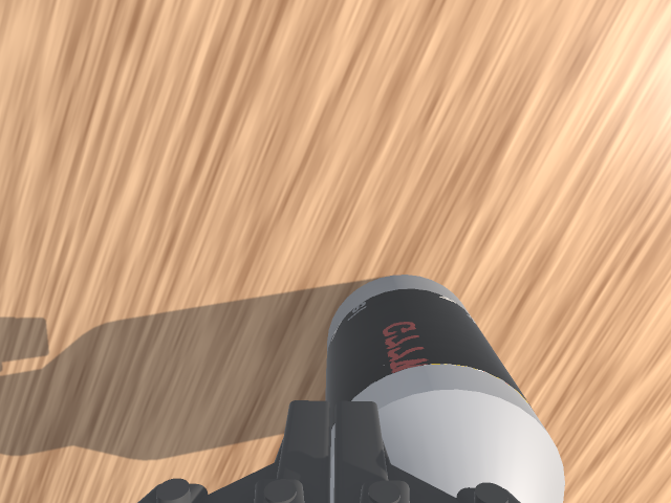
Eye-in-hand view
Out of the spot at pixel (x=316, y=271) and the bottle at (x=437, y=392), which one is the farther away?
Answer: spot at pixel (x=316, y=271)
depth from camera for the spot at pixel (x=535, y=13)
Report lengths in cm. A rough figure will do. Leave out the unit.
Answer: 16
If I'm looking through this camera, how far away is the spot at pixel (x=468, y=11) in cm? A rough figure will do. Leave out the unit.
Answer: 16
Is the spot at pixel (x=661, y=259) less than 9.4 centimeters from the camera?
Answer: No.
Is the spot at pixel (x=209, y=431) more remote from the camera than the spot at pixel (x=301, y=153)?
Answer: Yes.
